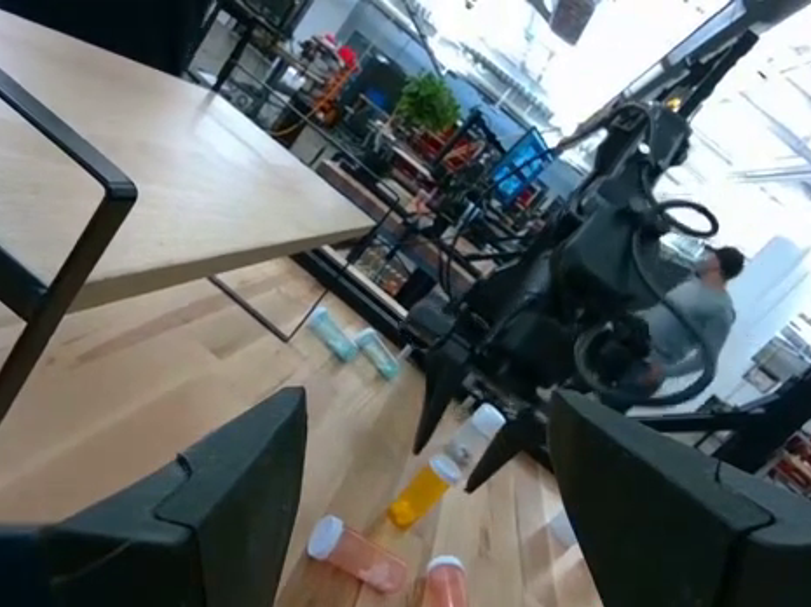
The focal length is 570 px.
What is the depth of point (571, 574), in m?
0.56
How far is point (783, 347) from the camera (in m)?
3.99
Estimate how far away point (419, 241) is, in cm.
184.8
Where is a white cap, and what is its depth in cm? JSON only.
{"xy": [327, 532], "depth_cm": 34.3}
